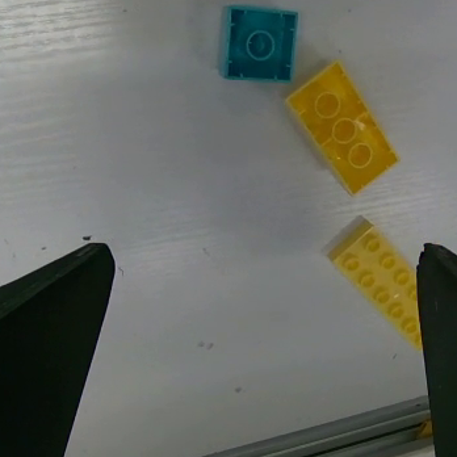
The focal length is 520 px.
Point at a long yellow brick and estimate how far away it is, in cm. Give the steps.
Pixel: (381, 281)
Edges: (370, 301), (409, 264)
Apparent span = sqrt((409 - 370)^2 + (301 - 264)^2) = 54 px
Real span: about 3.2 cm
Distance from the camera = focal length * real span / apparent span = 520 * 3.2 / 54 = 30.8 cm
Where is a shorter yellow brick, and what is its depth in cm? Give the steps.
Pixel: (340, 128)
Edges: (315, 147), (369, 110)
Apparent span = sqrt((369 - 315)^2 + (147 - 110)^2) = 65 px
Real span: about 3.2 cm
Distance from the camera = focal length * real span / apparent span = 520 * 3.2 / 65 = 25.6 cm
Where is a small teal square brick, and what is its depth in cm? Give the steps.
Pixel: (260, 42)
Edges: (256, 81), (261, 7)
Apparent span = sqrt((261 - 256)^2 + (81 - 7)^2) = 74 px
Real span: about 3.2 cm
Distance from the camera = focal length * real span / apparent span = 520 * 3.2 / 74 = 22.5 cm
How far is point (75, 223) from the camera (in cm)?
25.9
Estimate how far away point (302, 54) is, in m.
0.26
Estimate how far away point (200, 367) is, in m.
0.30
